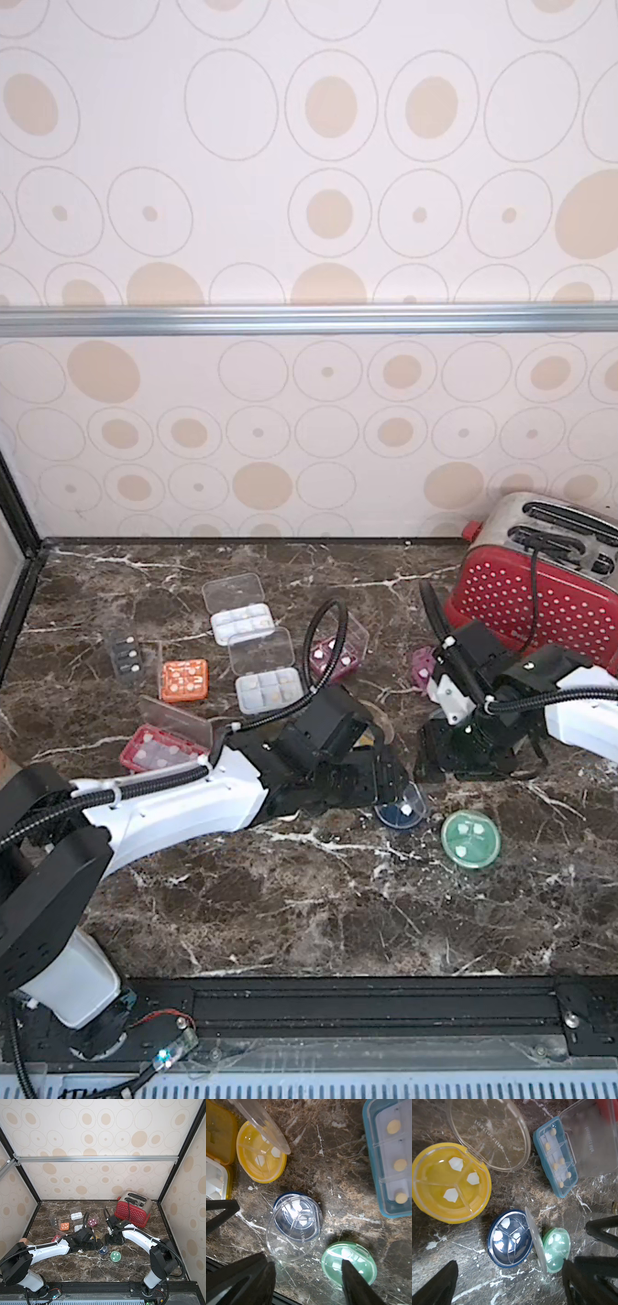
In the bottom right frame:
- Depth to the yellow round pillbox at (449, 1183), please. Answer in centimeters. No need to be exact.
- It's roughly 12 cm from the lens.
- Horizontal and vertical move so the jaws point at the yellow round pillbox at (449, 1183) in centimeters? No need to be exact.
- About 6 cm left and 5 cm up.
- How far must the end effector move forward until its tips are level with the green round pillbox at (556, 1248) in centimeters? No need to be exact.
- 9 cm.
